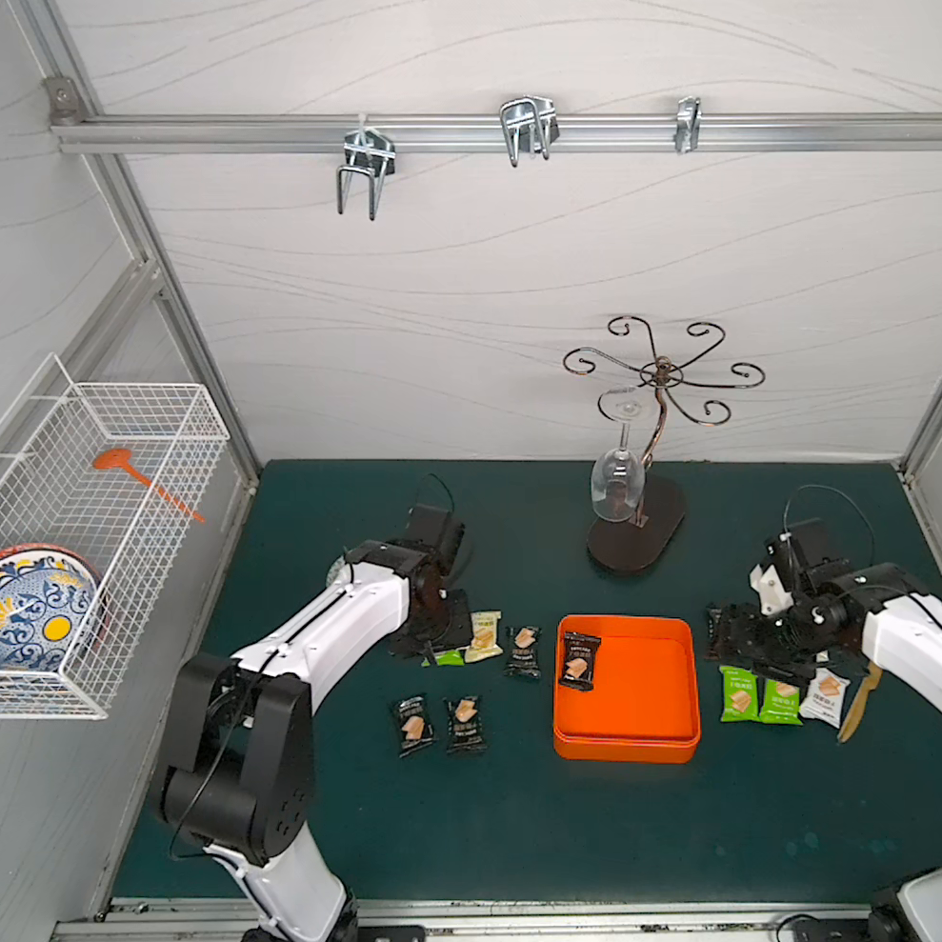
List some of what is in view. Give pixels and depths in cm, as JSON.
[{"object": "black cookie packet", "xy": [465, 738], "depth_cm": 90.3}, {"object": "black cookie packet in box", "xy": [416, 731], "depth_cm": 90.4}, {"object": "metal hook small", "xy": [690, 124], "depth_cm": 80.5}, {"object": "metal glass holder stand", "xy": [660, 512], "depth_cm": 114.4}, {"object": "colourful patterned plate", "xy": [29, 607], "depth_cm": 63.3}, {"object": "white wire basket", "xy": [30, 591], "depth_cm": 63.4}]
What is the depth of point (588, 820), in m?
0.855
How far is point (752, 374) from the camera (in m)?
0.884
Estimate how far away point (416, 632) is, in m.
0.782
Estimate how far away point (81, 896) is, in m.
0.829
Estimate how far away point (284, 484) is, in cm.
123.6
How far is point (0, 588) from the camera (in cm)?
61.5
